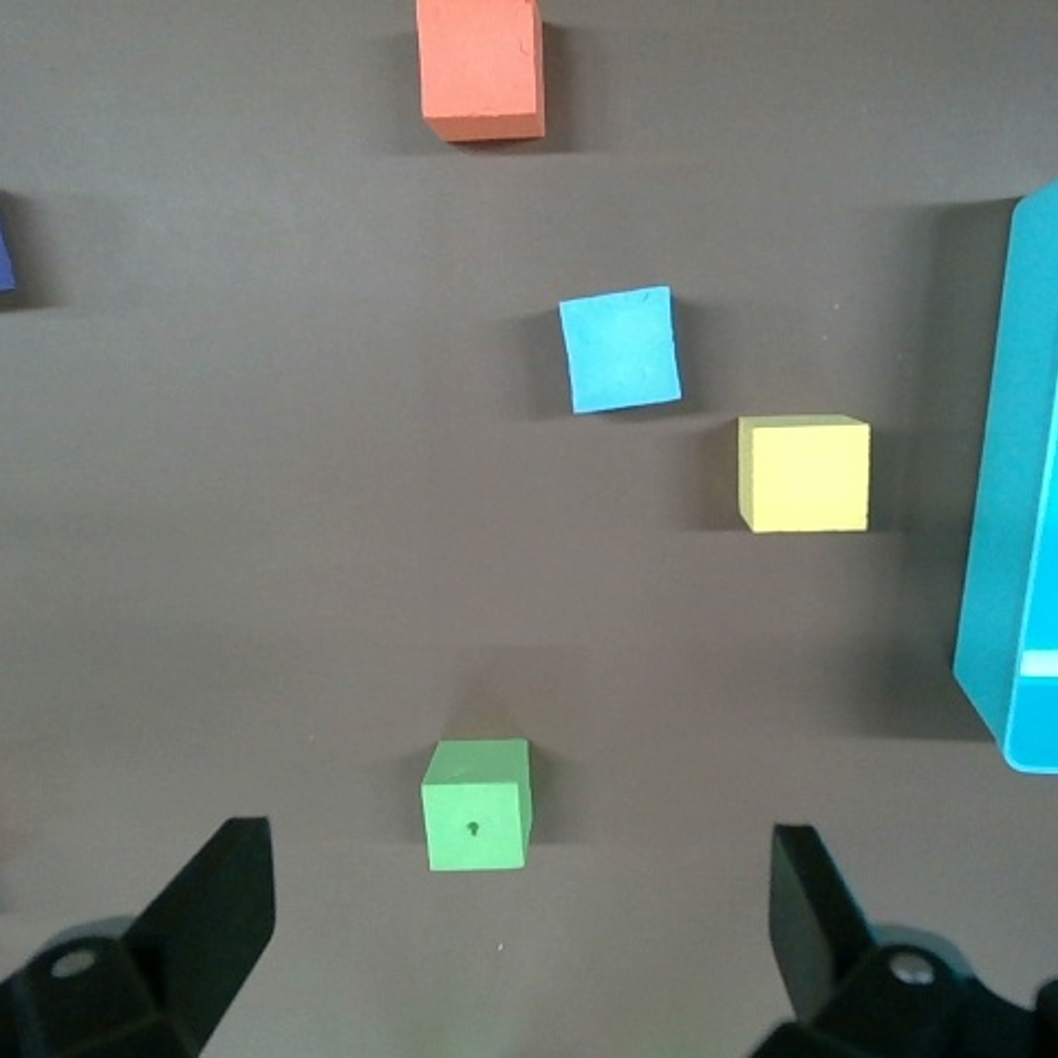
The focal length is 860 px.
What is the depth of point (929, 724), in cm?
56.4
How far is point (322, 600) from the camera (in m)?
0.562
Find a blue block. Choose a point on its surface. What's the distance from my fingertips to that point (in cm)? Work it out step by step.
Where the fingertips would meet: pixel (529, 843), depth ≈ 16.4 cm
Blue block: pixel (620, 347), depth ≈ 46.0 cm
Forward = object depth - fingertip depth = 46.0 - 16.4 = 29.6 cm
Right of the fingertips ≈ 3.0 cm
Down from the fingertips ≈ -16.0 cm
Total distance = sqrt(forward^2 + right^2 + down^2) = sqrt(29.6^2 + 3.0^2 + (-16.0)^2) = 33.8 cm
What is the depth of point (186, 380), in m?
0.532
